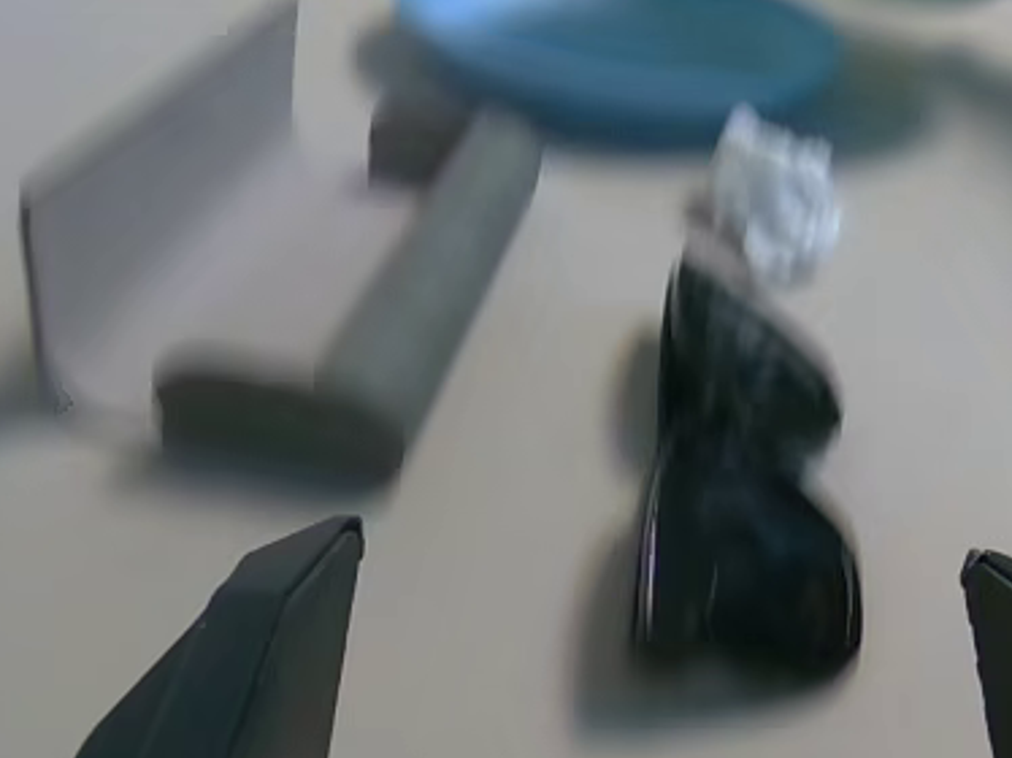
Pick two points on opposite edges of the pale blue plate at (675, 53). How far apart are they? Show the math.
True size: about 17.6 cm
Opposite edges: (399, 8), (829, 79)
Apparent size = sqrt((829 - 399)^2 + (79 - 8)^2) = 436 px
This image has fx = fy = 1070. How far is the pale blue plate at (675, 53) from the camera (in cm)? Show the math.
Distance = focal length * true size / apparent size = 1070 * 17.6 / 436 = 43.2 cm
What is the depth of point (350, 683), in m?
0.207
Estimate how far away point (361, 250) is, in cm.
32.5
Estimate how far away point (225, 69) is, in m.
0.292
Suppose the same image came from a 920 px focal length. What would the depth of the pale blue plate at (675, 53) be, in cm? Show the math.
Distance = focal length * true size / apparent size = 920 * 17.6 / 436 = 37.1 cm
